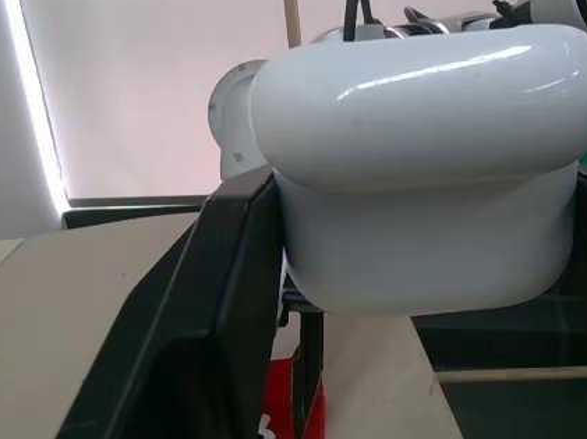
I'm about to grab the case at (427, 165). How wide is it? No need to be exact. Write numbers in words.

two inches

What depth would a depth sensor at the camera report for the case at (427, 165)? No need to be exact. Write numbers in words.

three inches

